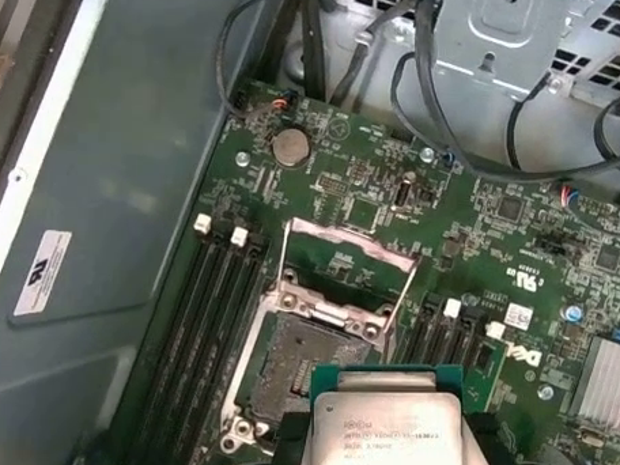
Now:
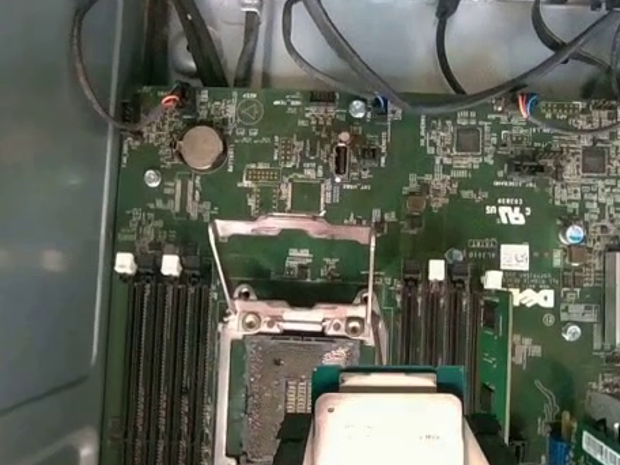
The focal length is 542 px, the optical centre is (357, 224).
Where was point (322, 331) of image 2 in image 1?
[343, 327]
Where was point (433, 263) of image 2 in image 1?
[451, 301]
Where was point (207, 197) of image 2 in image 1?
[282, 189]
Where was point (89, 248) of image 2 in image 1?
[176, 201]
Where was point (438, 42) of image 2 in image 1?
[511, 117]
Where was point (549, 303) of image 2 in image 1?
[535, 363]
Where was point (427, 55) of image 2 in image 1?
[498, 123]
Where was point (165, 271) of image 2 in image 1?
[233, 240]
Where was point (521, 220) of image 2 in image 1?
[533, 288]
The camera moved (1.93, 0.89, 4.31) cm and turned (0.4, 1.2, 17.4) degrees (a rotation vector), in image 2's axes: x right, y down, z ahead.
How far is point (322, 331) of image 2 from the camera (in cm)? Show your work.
In image 1: (343, 327)
Lens distortion: small
Without the rotation = (343, 327) rotated by (-0.4, -1.2, -17.4) degrees = (364, 332)
Shift in x = 364 - 322 = 42 px
Pixels from centre = 364 - 357 = 7 px
Depth = (focal length × move right - pixels from centre × move ahead) / shift = (542 × 1.93 - 7 × 4.31) / 42 = (1046.06 - 30.17) / 42 = 1015.89 / 42 = 24.2 cm
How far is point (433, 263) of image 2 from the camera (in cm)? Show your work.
In image 1: (451, 301)
Lens distortion: small
Without the rotation = (451, 301) rotated by (-0.4, -1.2, -17.4) degrees = (459, 275)
Shift in x = 459 - 433 = 26 px
Pixels from centre = 459 - 357 = 102 px
Depth = (focal length × move right - pixels from centre × move ahead) / shift = (542 × 1.93 - 102 × 4.31) / 26 = (1046.06 - 439.62) / 26 = 606.44 / 26 = 23.3 cm
